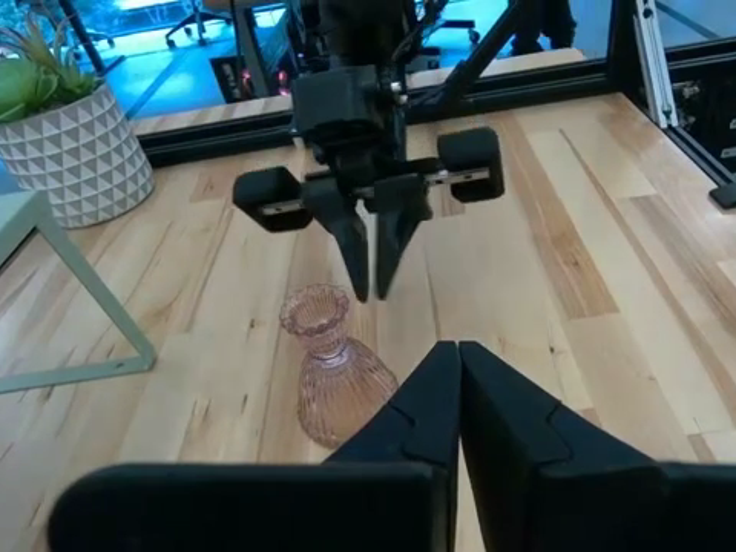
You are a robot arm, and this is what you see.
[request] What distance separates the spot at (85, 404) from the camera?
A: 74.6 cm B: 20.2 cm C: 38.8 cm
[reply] C
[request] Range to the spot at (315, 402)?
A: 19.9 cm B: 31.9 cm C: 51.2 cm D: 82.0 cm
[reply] B
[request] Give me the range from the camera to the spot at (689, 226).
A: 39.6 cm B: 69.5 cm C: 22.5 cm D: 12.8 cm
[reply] A
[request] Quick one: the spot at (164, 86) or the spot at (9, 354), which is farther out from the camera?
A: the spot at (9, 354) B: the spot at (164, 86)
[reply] B
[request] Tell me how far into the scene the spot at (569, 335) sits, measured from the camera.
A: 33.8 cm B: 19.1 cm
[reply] A
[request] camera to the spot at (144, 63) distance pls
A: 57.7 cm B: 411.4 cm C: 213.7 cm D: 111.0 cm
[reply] B
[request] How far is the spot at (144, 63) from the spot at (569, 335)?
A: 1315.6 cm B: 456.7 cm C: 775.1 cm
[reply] B
